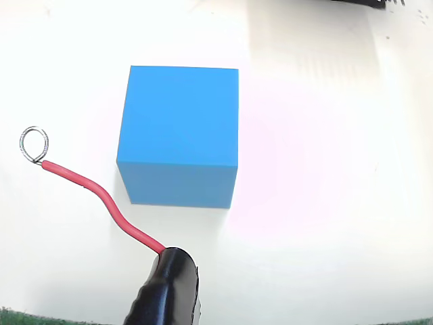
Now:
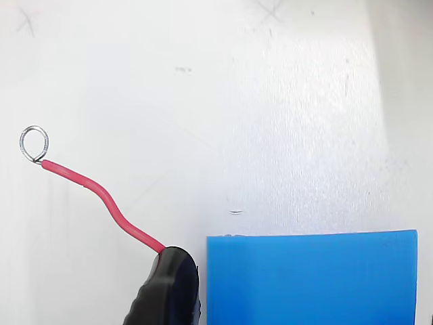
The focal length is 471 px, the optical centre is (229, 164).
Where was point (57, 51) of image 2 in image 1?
[68, 36]
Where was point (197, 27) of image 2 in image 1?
[146, 28]
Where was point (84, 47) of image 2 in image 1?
[83, 35]
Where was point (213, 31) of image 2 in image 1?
[154, 31]
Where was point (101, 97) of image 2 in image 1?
[89, 59]
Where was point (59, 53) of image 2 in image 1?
[68, 37]
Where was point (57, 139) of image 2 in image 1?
[62, 77]
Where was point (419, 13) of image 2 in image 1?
[280, 24]
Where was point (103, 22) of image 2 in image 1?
[95, 24]
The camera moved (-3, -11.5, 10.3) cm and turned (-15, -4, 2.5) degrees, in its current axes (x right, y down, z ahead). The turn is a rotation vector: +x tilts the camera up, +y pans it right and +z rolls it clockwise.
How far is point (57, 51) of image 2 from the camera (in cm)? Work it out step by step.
Match in image 1: (68, 36)
Lens distortion: too large to triangulate
Estimated depth ≈ 16.9 cm
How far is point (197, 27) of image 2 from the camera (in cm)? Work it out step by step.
Match in image 1: (146, 28)
Lens distortion: too large to triangulate
Estimated depth ≈ 17.1 cm
